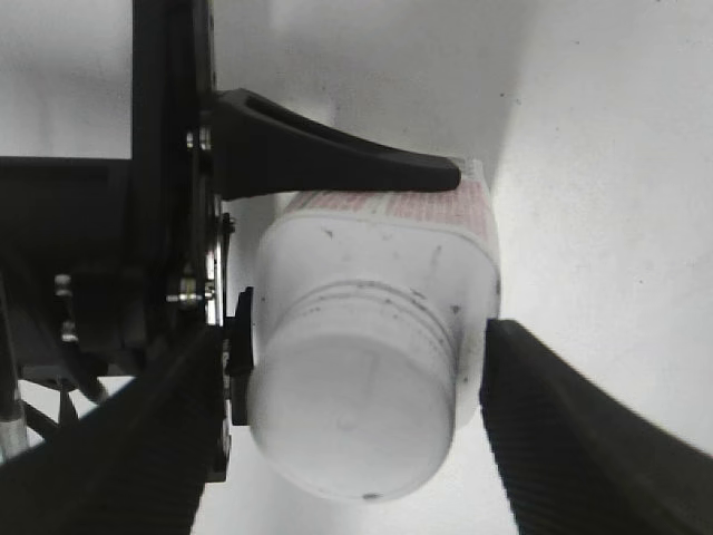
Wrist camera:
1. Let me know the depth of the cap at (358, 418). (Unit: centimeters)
9.7 cm.
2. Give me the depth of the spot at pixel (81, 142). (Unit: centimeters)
23.0 cm.
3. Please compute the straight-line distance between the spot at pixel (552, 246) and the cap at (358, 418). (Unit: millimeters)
142 mm.
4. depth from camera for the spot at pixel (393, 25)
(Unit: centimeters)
19.2 cm.
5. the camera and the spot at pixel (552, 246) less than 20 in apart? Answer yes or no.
Yes.
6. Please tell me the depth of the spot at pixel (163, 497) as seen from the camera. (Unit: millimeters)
87 mm.
